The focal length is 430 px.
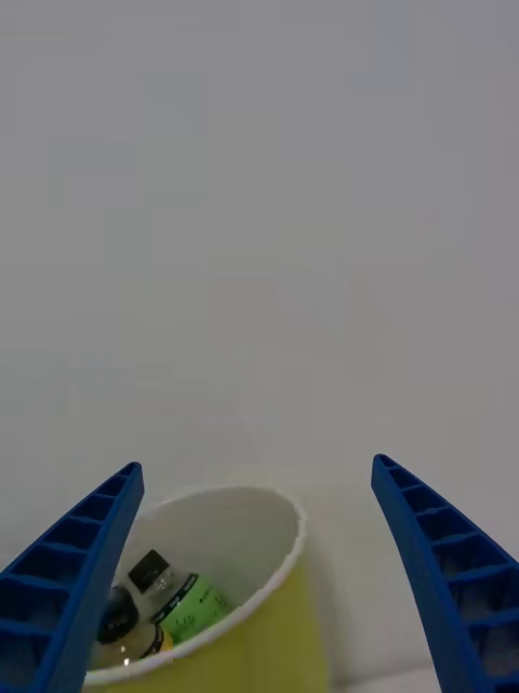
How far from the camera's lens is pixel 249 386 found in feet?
1.231

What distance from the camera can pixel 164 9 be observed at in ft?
1.187

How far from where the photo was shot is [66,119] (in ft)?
1.215

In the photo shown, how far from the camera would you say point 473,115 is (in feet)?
1.198

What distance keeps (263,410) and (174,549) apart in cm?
14.8

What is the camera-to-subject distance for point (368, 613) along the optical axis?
413 millimetres

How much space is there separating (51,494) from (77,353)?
0.135 m

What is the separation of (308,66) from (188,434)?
339mm

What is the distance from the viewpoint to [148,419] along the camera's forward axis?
378 millimetres

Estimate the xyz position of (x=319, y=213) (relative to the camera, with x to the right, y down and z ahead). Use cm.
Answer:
(5.4, -11.6, 36.9)

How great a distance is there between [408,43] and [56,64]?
1.002ft

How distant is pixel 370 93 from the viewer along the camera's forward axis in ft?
1.198

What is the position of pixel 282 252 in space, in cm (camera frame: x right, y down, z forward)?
(2.2, -8.2, 37.0)

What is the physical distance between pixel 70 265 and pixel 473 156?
0.368m

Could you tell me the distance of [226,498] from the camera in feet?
1.260

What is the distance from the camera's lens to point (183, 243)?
37.3cm

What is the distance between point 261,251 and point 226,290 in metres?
0.046

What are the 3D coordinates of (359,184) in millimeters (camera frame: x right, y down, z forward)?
(89, -142, 369)
